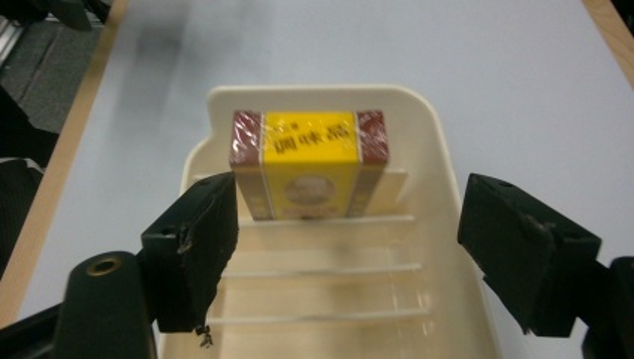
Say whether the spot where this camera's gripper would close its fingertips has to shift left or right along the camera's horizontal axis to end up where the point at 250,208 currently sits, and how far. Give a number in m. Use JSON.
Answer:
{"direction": "left", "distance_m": 0.040}

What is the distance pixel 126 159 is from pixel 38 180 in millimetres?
106

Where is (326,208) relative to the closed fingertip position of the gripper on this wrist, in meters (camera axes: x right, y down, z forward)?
(-0.004, 0.006, 0.046)

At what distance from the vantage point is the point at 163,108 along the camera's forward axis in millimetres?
283

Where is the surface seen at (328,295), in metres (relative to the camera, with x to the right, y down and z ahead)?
(0.008, 0.077, 0.217)

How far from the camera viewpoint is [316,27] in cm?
33.5

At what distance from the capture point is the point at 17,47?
3.647 ft

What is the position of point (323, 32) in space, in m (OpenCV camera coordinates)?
(0.008, -0.152, 0.333)

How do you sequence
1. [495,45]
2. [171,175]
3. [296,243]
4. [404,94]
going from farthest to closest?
[495,45] → [171,175] → [296,243] → [404,94]

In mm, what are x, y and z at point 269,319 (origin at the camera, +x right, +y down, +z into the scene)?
(-29, 87, 203)

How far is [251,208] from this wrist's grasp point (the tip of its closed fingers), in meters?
0.059

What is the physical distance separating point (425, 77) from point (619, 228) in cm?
19.7

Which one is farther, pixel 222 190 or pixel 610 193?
pixel 610 193

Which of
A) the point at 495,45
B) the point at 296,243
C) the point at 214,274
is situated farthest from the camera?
the point at 495,45

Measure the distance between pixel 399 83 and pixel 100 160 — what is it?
0.877 feet

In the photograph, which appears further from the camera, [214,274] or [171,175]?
[171,175]

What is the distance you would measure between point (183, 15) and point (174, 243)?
34.5 cm

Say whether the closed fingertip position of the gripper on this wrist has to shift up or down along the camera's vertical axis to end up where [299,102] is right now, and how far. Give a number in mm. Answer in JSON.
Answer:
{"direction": "up", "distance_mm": 51}

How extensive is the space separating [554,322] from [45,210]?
31.9cm

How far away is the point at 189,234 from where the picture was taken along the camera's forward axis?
0.068 metres

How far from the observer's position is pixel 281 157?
0.382ft

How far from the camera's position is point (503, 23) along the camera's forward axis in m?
0.348

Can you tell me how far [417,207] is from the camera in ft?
0.589

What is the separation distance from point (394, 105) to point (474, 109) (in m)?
0.155

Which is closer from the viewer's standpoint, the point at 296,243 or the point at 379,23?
the point at 296,243

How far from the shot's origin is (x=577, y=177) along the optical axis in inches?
10.49

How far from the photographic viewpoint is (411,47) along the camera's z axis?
0.328 m
